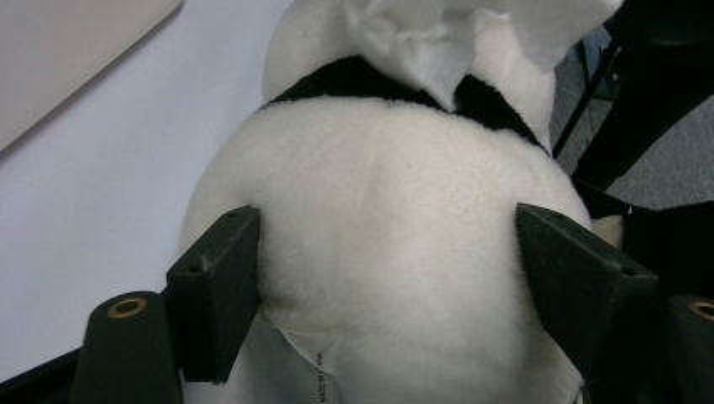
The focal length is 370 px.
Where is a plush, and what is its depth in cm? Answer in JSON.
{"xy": [384, 184], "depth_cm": 8.8}
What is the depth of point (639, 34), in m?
0.267
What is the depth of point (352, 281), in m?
0.083
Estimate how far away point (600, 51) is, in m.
1.235
